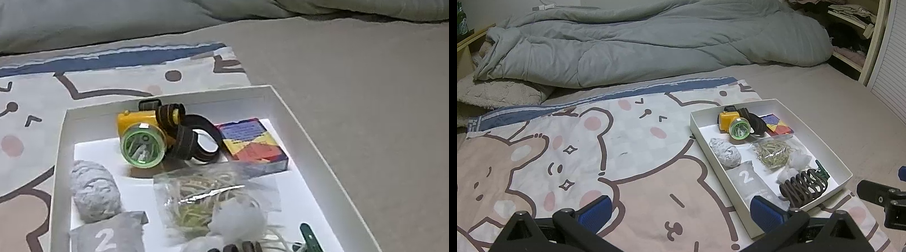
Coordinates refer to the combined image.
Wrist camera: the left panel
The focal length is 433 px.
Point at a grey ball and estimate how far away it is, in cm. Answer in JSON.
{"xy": [96, 190], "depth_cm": 41.1}
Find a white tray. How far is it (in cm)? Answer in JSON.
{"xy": [342, 204], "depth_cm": 40.0}
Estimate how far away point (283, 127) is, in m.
0.530
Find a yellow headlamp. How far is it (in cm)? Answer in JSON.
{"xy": [145, 137], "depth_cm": 46.4}
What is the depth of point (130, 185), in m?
0.473
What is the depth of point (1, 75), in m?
0.619
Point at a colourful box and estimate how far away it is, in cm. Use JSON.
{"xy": [252, 137], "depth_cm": 51.9}
